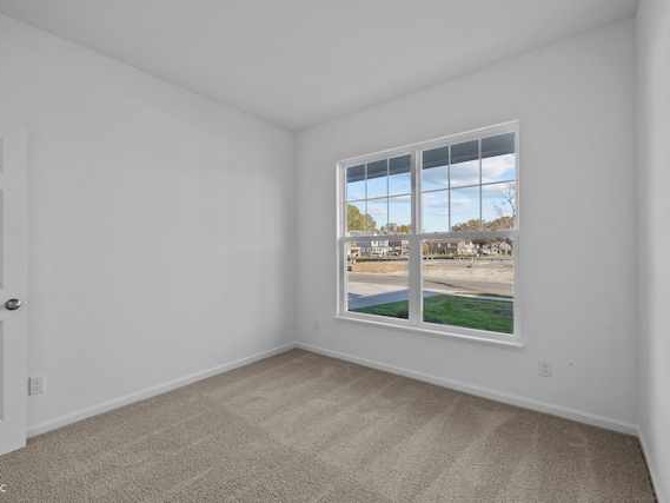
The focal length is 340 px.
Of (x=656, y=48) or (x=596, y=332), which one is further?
(x=596, y=332)

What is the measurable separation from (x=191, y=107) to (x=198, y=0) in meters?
1.24

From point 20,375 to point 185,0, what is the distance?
2559 mm

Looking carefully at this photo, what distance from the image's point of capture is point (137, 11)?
7.02ft

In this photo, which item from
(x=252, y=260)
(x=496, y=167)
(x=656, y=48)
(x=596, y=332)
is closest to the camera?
(x=656, y=48)

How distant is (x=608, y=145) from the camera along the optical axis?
2.41 meters

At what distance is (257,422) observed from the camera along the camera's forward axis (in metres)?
2.44

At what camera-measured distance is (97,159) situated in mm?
2534

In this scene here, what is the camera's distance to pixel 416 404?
2762 millimetres

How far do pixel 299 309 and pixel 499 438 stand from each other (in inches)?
101

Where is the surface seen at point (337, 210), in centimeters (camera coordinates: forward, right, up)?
(392, 2, 48)

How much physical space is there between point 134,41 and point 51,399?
8.64 feet

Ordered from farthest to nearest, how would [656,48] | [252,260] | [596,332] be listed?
[252,260] > [596,332] > [656,48]

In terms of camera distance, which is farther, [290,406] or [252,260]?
[252,260]

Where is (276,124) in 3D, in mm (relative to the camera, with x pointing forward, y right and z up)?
(4017, -710, 1515)

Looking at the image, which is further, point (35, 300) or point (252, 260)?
point (252, 260)

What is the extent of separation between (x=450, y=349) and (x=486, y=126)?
6.38 feet

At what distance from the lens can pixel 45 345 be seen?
7.46ft

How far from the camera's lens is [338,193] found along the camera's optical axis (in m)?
3.93

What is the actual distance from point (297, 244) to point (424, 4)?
281 cm

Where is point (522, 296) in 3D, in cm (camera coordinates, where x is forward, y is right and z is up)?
(275, 147, -35)

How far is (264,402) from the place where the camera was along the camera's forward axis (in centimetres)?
277

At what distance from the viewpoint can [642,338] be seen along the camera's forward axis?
2.19m
